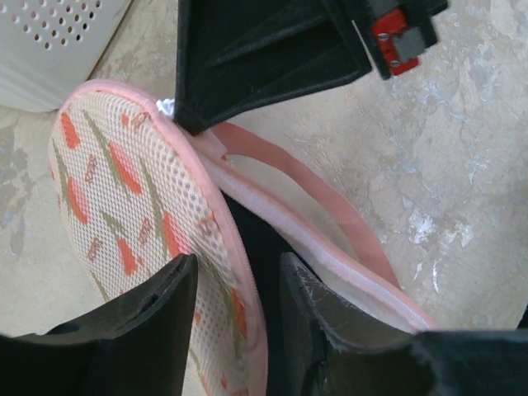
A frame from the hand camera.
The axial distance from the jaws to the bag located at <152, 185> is 28 mm.
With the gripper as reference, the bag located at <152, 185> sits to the left.
